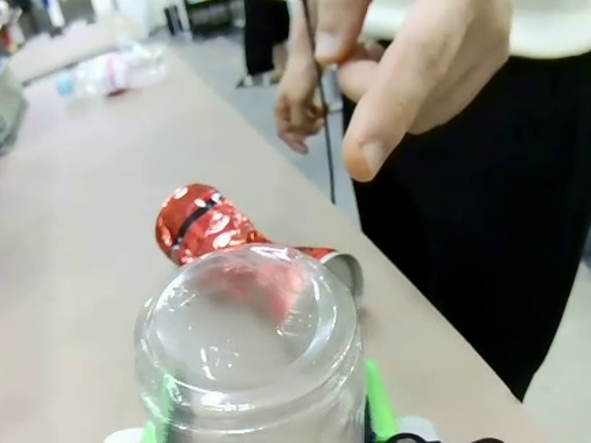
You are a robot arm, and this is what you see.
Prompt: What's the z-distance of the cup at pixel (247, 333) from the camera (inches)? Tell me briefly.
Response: Somewhere near 4.4 inches.

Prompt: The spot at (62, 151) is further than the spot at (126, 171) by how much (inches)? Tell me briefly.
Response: Around 3.0 inches deeper.

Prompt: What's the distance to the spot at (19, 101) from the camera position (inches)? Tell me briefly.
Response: 27.5 inches from the camera.

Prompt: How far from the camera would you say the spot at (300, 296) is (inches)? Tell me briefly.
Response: Approximately 4.7 inches.

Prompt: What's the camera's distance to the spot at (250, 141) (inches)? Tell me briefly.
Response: The camera is 18.0 inches from the spot at (250, 141).

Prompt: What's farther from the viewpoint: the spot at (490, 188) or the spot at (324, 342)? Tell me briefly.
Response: The spot at (490, 188) lies farther out.

